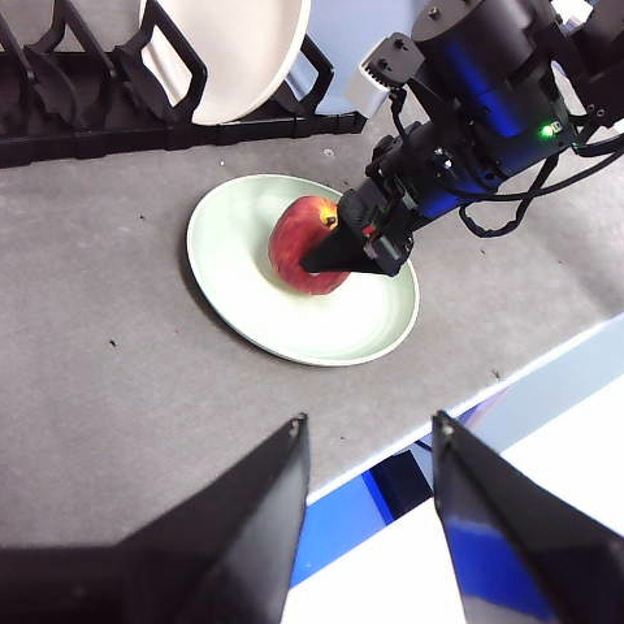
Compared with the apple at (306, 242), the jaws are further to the right in the image.
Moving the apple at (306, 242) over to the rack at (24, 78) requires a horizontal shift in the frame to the left.
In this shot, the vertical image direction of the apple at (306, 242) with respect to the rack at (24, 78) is down.
